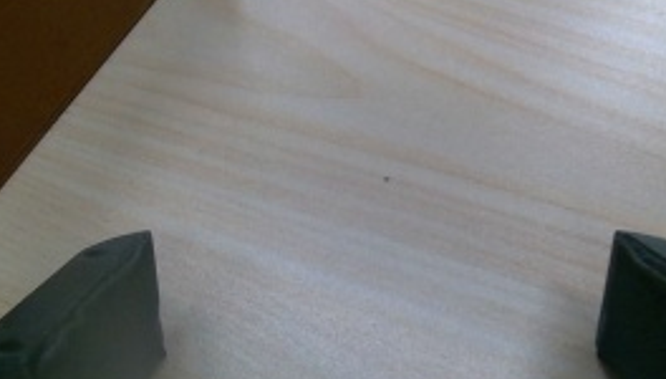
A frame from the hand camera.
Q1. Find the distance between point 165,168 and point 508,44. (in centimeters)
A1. 10.3cm

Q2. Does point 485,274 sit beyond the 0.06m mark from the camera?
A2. yes

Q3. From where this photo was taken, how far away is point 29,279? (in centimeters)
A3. 13.0cm

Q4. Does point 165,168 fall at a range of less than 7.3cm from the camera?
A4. no

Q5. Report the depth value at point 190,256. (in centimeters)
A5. 13.0cm

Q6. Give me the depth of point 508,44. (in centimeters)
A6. 16.2cm

